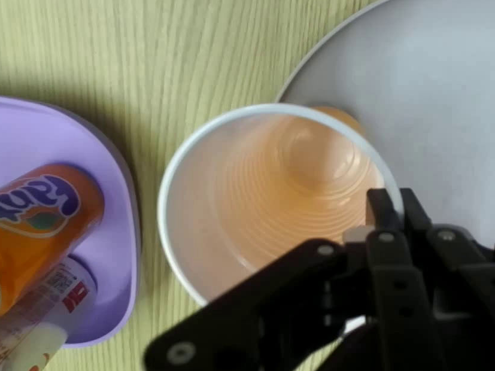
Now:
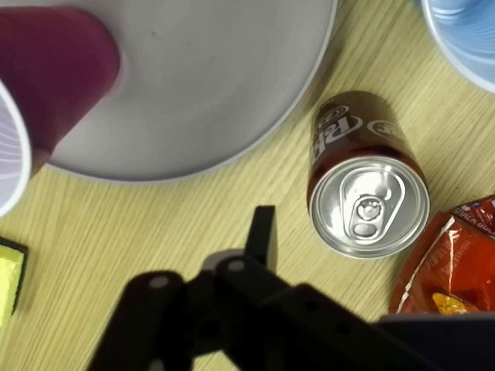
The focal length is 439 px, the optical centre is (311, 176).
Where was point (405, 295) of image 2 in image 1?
out of view
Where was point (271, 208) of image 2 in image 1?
moved
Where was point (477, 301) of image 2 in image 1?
out of view
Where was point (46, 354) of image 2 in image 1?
out of view
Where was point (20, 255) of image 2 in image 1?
out of view
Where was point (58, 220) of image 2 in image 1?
out of view
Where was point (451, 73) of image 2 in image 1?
out of view
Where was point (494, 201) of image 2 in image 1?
out of view
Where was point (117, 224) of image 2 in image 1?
out of view
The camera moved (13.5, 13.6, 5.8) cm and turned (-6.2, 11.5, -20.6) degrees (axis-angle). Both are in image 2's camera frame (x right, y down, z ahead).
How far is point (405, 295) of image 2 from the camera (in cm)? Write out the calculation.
Same point in image 1: out of view, so can't triangulate
Depth ~ 31.2 cm
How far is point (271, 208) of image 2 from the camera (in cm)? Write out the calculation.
Same point in image 1: it moved, so can't triangulate
Depth ~ 15.3 cm
